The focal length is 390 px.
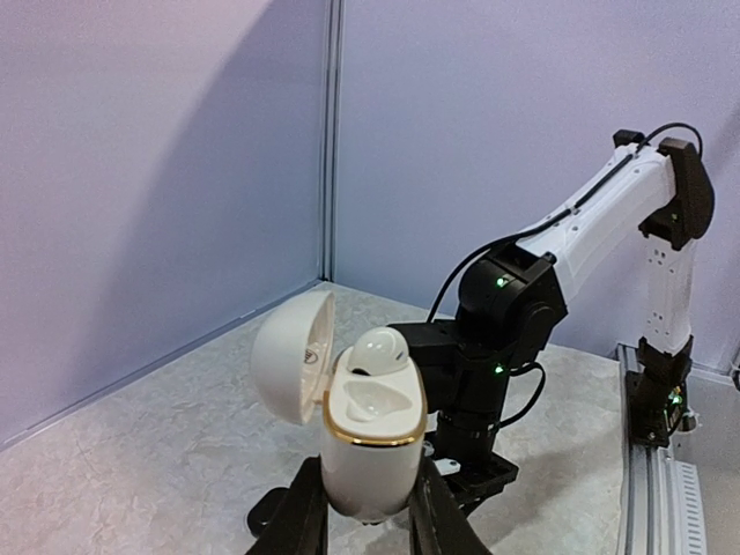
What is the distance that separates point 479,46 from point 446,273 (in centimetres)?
49.9

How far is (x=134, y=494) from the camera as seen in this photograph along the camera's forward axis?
35.4 centimetres

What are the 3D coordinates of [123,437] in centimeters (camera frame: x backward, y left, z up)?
(-43.1, 32.9, -22.4)

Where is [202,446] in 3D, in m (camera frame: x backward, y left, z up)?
(-0.444, 0.210, -0.225)

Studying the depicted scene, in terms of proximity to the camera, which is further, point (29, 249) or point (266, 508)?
point (29, 249)

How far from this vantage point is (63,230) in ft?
1.426

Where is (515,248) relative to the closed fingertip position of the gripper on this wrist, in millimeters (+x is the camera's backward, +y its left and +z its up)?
(-218, -123, 72)

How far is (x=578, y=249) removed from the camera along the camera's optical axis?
0.945 feet

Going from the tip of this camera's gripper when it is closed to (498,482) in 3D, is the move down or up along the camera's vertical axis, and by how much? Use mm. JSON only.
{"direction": "down", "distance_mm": 133}

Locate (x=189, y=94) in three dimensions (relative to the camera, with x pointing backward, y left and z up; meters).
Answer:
(-0.566, 0.296, 0.296)

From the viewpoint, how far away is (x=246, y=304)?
2.671 feet

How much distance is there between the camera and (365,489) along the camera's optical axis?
0.072 m

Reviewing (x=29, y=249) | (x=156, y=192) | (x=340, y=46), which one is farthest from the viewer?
(x=340, y=46)

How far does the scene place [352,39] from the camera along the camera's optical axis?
2.686 feet

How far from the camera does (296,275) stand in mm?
946

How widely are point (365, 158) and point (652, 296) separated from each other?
675mm

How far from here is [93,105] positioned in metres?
0.426

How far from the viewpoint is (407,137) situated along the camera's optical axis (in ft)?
2.719

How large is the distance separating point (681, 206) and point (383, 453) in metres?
0.402

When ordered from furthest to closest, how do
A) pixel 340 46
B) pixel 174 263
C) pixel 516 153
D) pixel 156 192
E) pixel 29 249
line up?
pixel 340 46 → pixel 516 153 → pixel 174 263 → pixel 156 192 → pixel 29 249

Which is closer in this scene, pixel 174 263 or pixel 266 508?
pixel 266 508

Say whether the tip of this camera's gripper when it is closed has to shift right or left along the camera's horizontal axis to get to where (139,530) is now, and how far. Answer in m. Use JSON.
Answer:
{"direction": "left", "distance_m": 0.243}

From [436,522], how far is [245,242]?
2.496ft

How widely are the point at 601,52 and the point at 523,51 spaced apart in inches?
6.20

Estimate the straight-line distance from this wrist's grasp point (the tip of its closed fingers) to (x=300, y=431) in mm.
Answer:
439

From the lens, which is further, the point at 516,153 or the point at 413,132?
the point at 413,132

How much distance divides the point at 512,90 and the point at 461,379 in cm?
62.5
